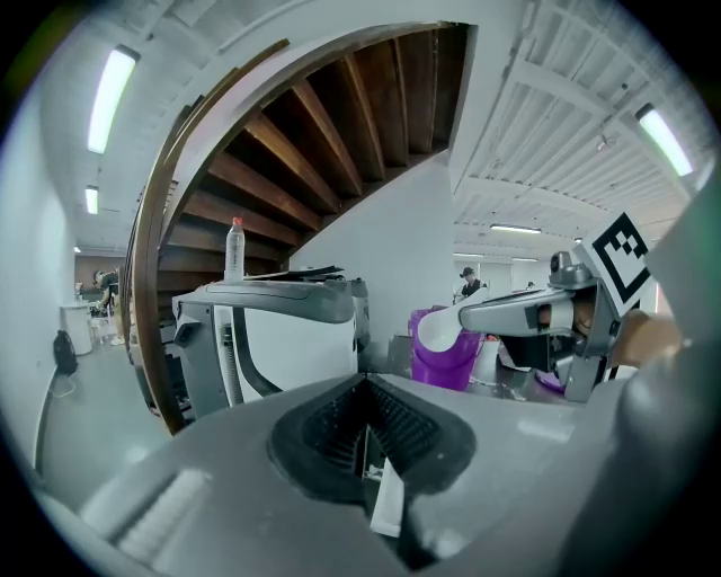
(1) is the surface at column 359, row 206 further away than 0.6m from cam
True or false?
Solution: True.
